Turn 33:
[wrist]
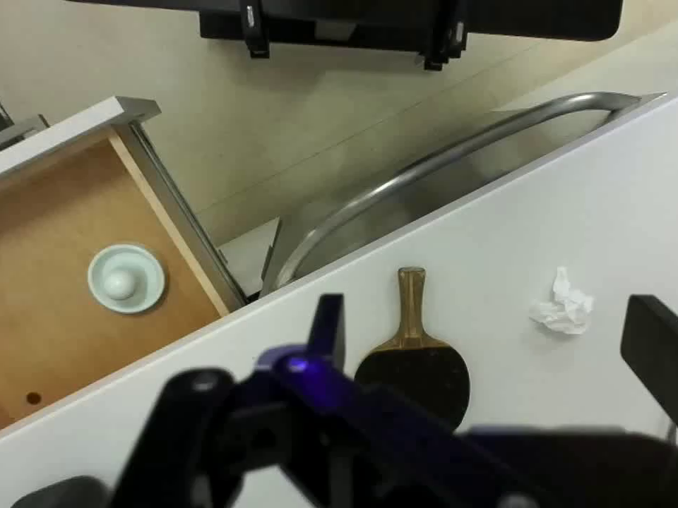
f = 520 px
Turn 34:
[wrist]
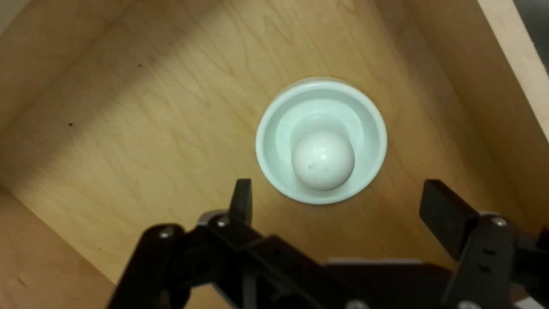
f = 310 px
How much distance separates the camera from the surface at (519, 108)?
From the viewpoint of this photo, the surface at (519, 108) is 6.6 in away.

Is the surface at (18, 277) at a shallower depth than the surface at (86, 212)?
Yes.

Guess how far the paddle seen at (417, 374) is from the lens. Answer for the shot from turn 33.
From the lens, the paddle seen at (417, 374) is about 25.1 in away.

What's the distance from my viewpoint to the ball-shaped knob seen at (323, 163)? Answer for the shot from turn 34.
The distance from the camera to the ball-shaped knob seen at (323, 163) is 8.9 in.

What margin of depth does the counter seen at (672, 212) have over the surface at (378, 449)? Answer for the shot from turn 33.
Relative to the camera, the counter seen at (672, 212) is deeper than the surface at (378, 449) by 20.3 in.

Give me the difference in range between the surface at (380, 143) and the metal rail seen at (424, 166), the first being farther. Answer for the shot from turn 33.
From the viewpoint, the surface at (380, 143) is farther than the metal rail seen at (424, 166) by approximately 35.3 in.

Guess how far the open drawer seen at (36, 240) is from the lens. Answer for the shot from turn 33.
From the lens, the open drawer seen at (36, 240) is about 29.1 in away.

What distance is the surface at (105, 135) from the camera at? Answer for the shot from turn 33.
The distance from the camera to the surface at (105, 135) is 26.4 in.

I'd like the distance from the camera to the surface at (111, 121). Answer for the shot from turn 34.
The surface at (111, 121) lies at roughly 10.2 in from the camera.

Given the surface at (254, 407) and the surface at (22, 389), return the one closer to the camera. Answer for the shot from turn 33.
Looking at the surface at (254, 407) and the surface at (22, 389), what sits nearer the lens is the surface at (254, 407).

